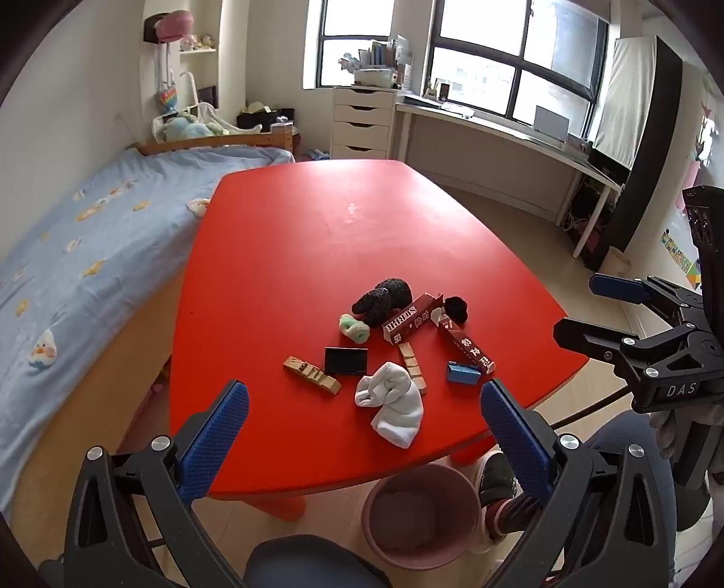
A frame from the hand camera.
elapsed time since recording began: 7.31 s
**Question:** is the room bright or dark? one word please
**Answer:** bright

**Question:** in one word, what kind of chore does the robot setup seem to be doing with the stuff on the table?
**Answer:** tidying

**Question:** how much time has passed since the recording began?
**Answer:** 7.31 s have passed since the recording began.

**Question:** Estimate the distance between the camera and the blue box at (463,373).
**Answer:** Approximately 25.2 cm

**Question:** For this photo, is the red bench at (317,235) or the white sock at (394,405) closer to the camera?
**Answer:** The white sock

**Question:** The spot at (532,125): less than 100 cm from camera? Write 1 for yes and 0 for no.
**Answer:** 0

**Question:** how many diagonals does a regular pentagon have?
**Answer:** a regular pentagon has five diagonals.

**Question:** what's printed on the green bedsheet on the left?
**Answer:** the bedsheet is actually light blue, with small white and yellow designs on it.

